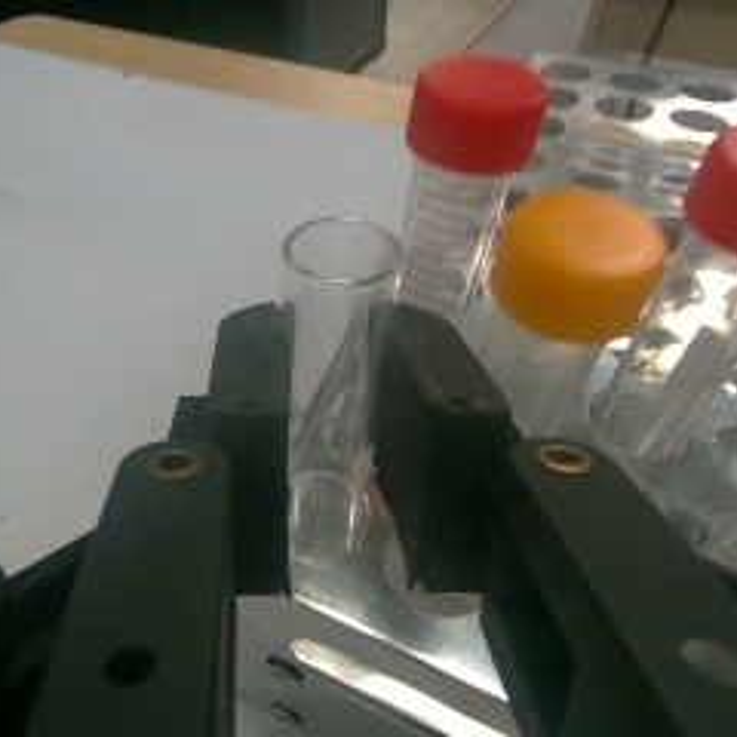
Wider than 0.05 m? I mean the red cap at column 480, row 93. Answer yes or no.

no

To grasp the orange cap at column 581, row 247, what opening width is needed?

About 0.020 m, judging by the image.

How far does the red cap at column 480, row 93 lie from the point of view of this shot?

About 0.101 m from the camera.

